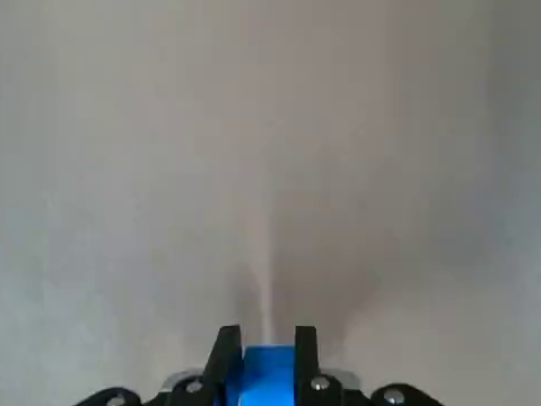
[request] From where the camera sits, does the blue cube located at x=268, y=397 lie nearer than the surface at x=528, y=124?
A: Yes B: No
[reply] A
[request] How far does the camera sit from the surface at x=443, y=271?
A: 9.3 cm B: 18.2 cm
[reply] B
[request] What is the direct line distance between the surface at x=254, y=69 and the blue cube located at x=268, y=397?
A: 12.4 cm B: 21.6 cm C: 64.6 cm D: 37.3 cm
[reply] A
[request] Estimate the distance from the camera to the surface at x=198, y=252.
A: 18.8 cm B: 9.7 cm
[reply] A
